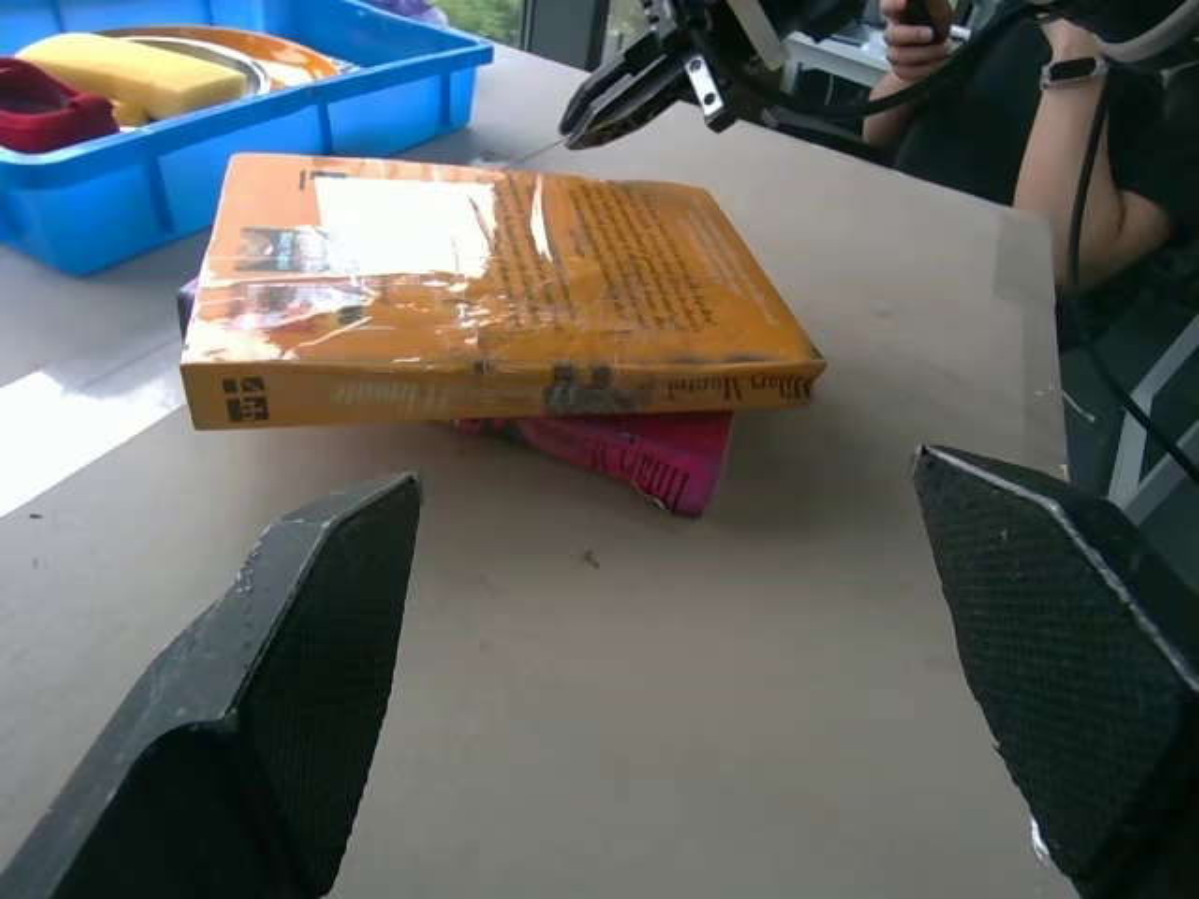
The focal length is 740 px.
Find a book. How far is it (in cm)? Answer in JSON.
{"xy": [488, 291], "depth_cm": 25.2}
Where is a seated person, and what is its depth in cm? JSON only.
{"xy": [1050, 92], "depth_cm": 79.2}
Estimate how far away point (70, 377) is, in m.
0.259
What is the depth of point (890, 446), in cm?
29.0
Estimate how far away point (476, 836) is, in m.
0.154
